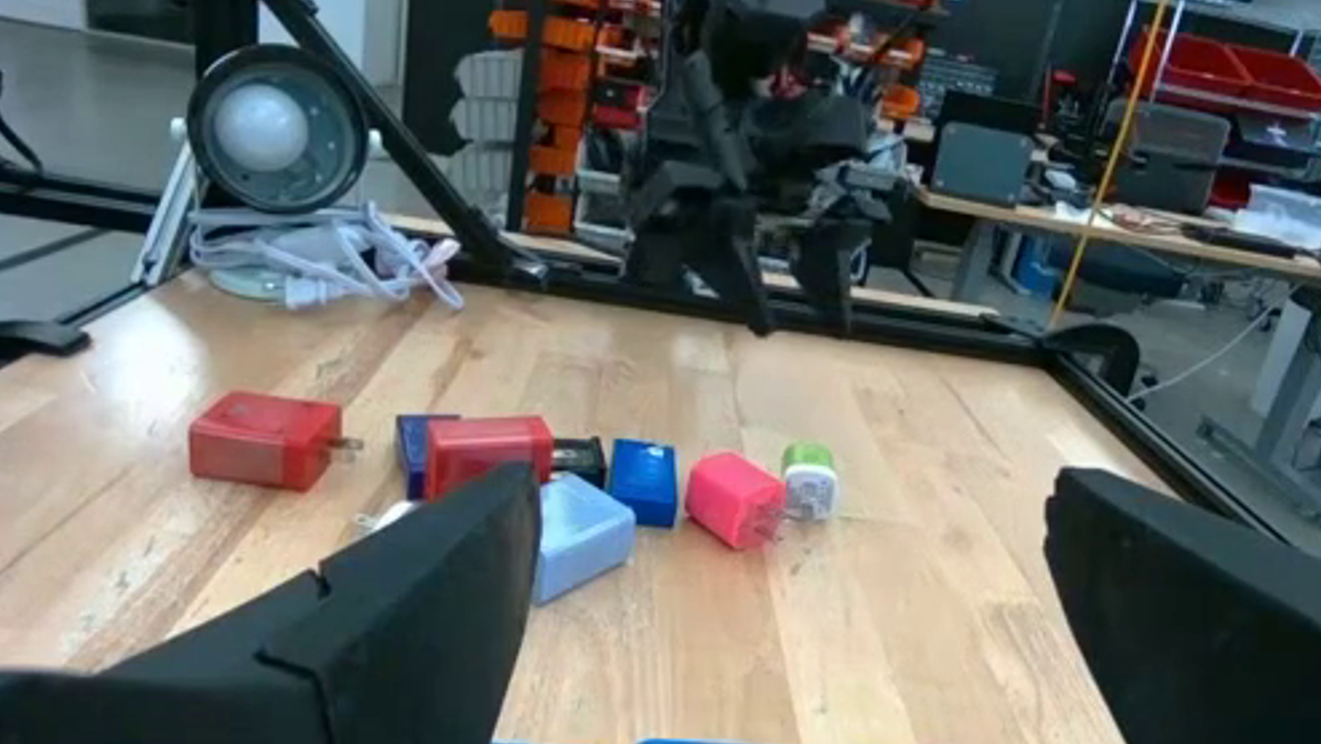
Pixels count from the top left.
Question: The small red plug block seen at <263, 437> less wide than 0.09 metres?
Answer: Yes

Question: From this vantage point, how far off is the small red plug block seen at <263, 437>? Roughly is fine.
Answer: 40 centimetres

